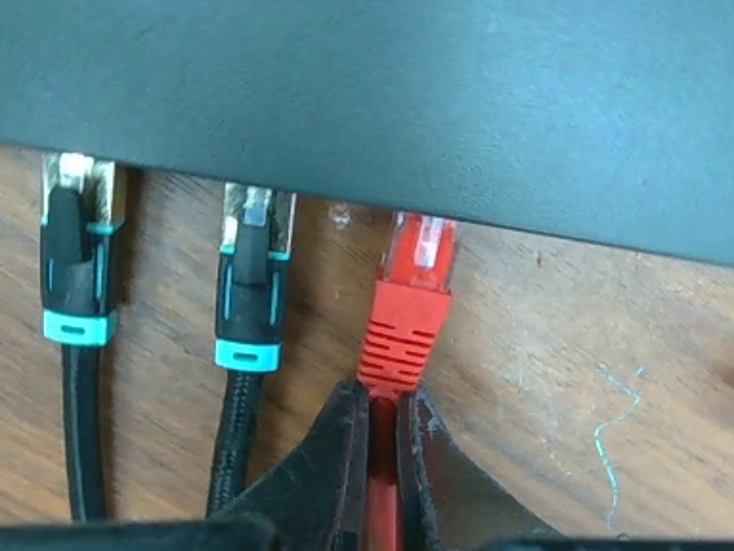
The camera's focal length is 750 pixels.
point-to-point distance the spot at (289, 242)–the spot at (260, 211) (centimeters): 0.8
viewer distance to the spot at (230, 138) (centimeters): 11.1
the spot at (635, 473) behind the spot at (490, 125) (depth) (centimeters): 4.7
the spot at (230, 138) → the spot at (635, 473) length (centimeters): 11.0
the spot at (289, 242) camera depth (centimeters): 13.2
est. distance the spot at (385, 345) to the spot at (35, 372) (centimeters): 7.0
